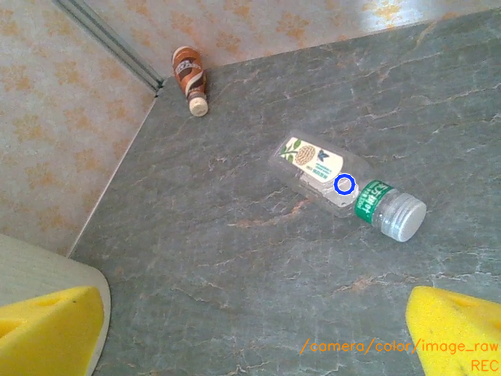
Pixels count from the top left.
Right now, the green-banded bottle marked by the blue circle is 0.214 m from the gripper tips.
